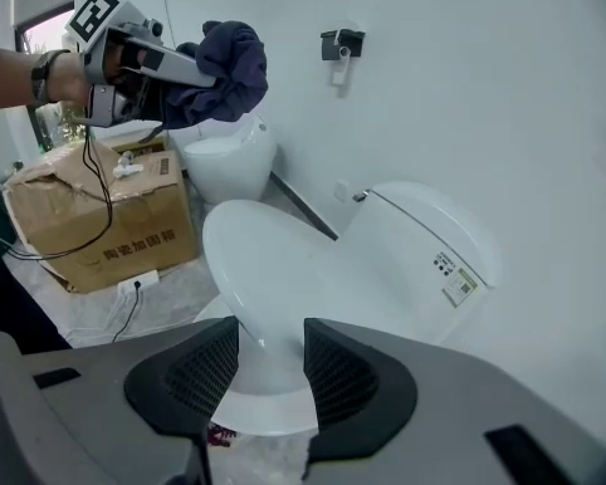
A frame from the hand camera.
* **the spot at pixel (385, 106) depth (mm):** 621
* **the spot at pixel (128, 152) distance to camera (mm):** 726
* **the spot at pixel (128, 298) range from camera (mm):** 659
* **camera depth of the spot at pixel (394, 170) (mm):** 702
* **shallower of the spot at pixel (439, 175) and the spot at pixel (159, 363):** spot at pixel (159, 363)
